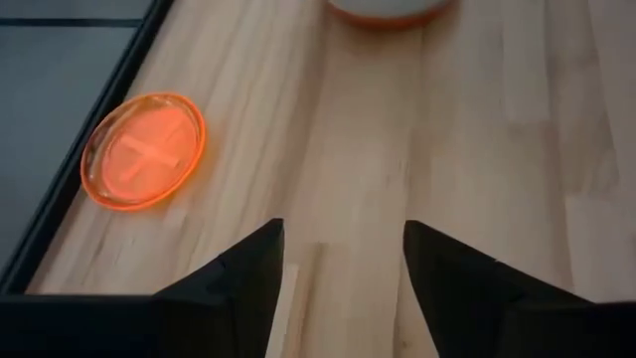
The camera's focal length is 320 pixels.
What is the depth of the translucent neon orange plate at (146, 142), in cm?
36.7
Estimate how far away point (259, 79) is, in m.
0.415
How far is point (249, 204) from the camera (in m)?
0.341
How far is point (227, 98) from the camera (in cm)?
40.9
